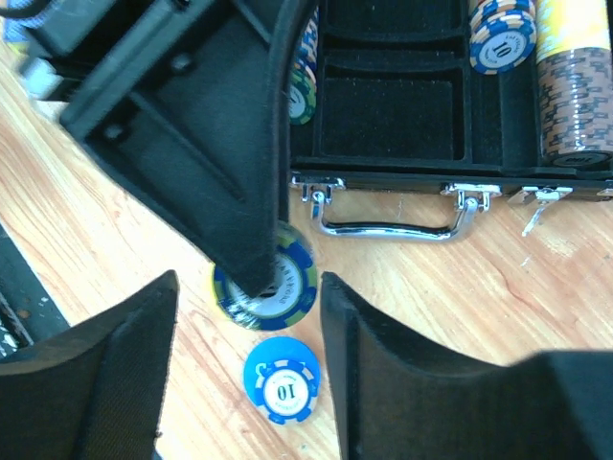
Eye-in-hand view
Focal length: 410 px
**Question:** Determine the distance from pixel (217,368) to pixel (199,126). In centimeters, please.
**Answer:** 20 centimeters

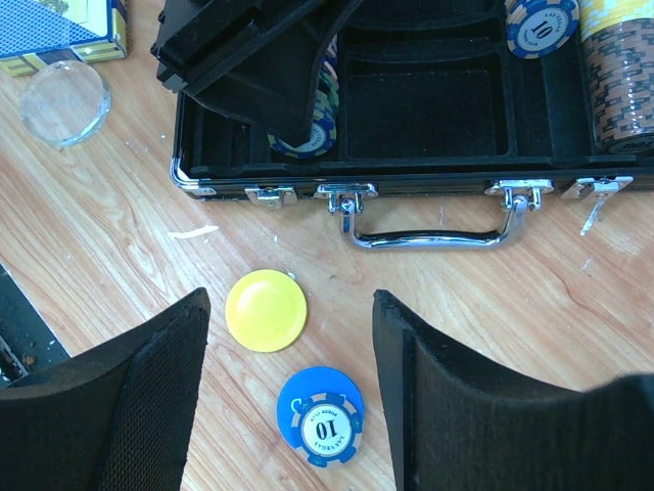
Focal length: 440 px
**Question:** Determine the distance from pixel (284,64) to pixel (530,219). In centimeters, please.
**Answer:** 18 centimeters

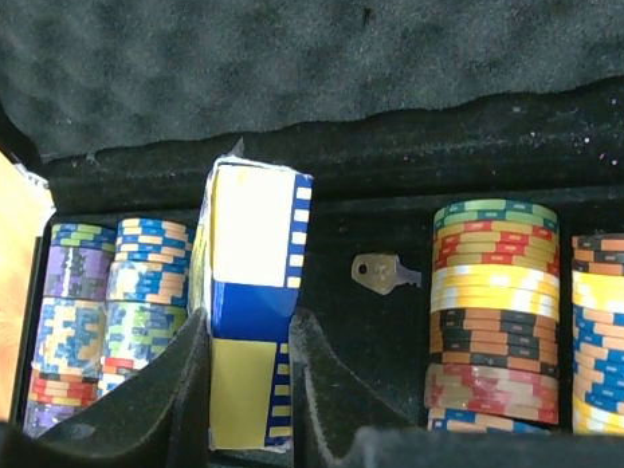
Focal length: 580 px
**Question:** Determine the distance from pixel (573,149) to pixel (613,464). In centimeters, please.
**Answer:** 16 centimeters

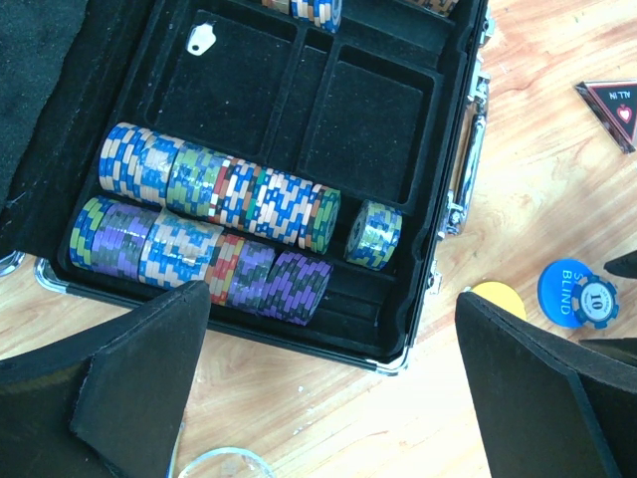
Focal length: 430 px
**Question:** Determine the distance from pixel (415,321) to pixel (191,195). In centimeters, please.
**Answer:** 14 centimeters

